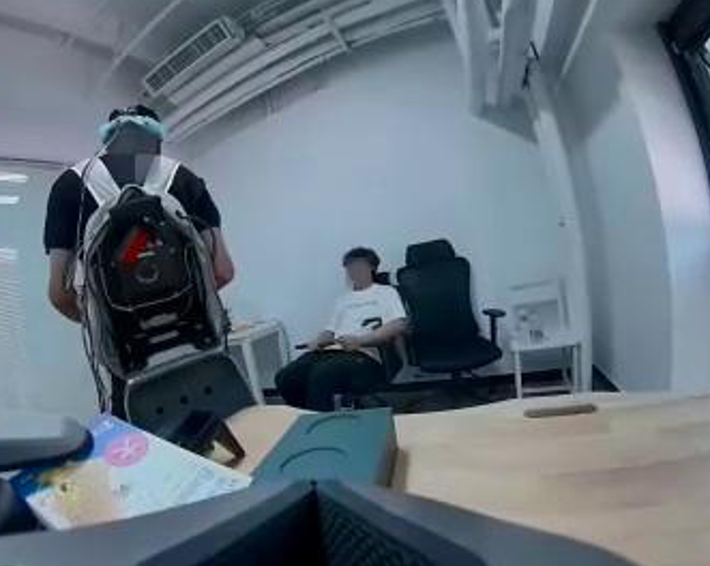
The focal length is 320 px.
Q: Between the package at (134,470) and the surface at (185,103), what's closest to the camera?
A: the package at (134,470)
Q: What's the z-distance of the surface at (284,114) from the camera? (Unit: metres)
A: about 2.80 m
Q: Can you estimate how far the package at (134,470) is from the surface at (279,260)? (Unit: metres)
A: about 2.78 m
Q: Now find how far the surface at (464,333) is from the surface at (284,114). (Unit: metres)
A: about 2.42 m
